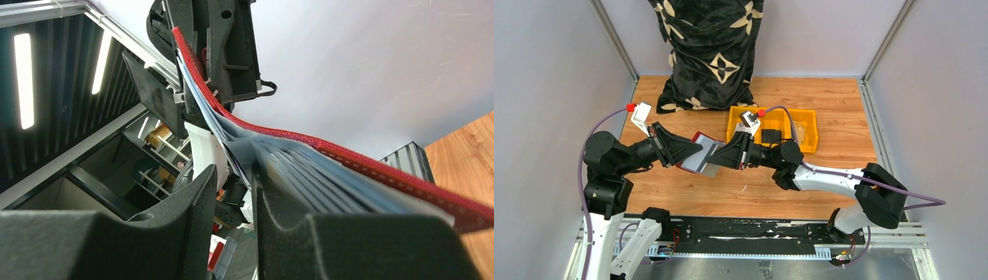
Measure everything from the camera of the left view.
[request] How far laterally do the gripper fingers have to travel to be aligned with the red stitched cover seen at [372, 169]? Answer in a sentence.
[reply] The side offset from the fingertips to the red stitched cover seen at [372, 169] works out to 0.057 metres to the right.
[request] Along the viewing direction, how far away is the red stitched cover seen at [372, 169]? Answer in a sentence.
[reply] In camera coordinates, the red stitched cover seen at [372, 169] has a depth of 0.100 metres.
